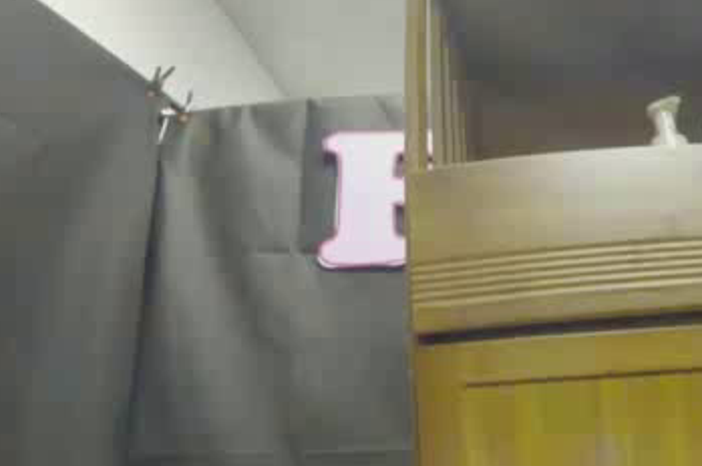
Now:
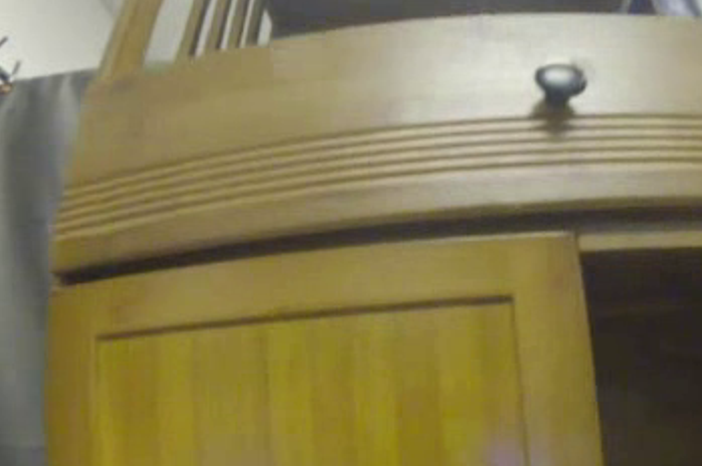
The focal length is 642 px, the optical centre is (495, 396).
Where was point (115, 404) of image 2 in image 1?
moved
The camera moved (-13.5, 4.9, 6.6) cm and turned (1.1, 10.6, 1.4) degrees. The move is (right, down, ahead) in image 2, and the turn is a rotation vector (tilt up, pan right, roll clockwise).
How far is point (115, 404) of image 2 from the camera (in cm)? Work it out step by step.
Same point in image 1: it moved, so can't triangulate
Depth ≈ 10.0 cm
